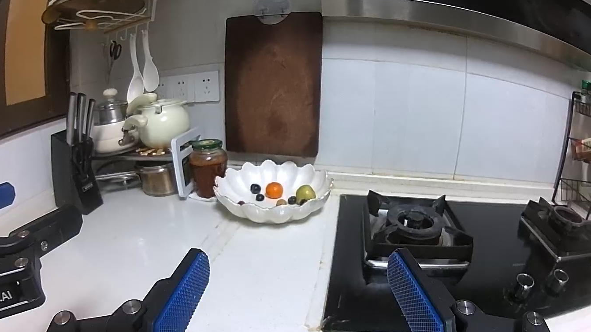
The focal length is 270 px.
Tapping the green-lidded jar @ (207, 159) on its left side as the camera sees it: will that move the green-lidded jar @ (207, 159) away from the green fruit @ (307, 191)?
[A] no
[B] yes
A

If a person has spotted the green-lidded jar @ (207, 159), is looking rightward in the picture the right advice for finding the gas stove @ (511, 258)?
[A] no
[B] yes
B

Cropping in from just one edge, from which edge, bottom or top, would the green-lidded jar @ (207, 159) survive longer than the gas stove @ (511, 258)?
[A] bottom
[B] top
A

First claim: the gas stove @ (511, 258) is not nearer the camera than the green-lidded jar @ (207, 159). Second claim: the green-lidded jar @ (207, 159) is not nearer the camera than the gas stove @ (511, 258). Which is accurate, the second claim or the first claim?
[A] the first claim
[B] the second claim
B

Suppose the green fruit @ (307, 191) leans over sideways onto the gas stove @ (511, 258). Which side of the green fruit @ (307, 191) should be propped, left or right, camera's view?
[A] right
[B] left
A

